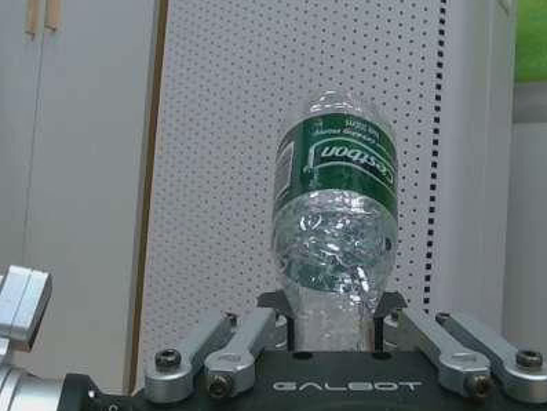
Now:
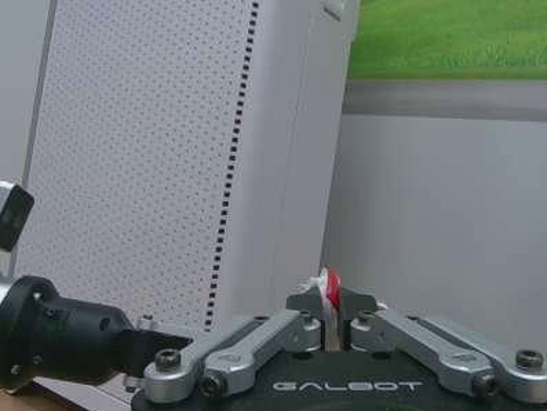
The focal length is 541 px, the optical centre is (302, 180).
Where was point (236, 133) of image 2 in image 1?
[435, 155]
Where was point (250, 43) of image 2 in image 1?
[441, 46]
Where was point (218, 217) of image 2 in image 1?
[422, 259]
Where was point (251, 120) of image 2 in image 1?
[453, 138]
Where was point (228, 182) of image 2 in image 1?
[430, 216]
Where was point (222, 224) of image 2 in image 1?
[428, 268]
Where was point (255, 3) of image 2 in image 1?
out of view
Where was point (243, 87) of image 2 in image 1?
[438, 99]
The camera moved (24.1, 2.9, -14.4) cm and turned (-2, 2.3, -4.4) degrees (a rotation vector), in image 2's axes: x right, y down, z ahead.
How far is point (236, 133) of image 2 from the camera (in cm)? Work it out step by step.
Same point in image 1: (435, 155)
Lens distortion: small
With the camera's turn undone = (435, 155) rotated by (2, -2.3, 4.4) degrees = (415, 146)
Shift in x = 415 - 236 = 179 px
Pixels from centre = 415 - 302 = 113 px
Depth = (focal length * move right - pixels from centre * move ahead) / shift = (541 * 24.1 - 113 * (-14.4)) / 179 = (13038.1 - (-1627.2)) / 179 = 14665.3 / 179 = 81.9 cm
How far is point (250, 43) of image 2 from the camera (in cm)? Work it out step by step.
Same point in image 1: (441, 46)
Lens distortion: small
With the camera's turn undone = (441, 46) rotated by (2, -2.3, 4.4) degrees = (430, 37)
Shift in x = 430 - 250 = 180 px
Pixels from centre = 430 - 302 = 128 px
Depth = (focal length * move right - pixels from centre * move ahead) / shift = (541 * 24.1 - 128 * (-14.4)) / 180 = (13038.1 - (-1843.2)) / 180 = 14881.3 / 180 = 82.7 cm
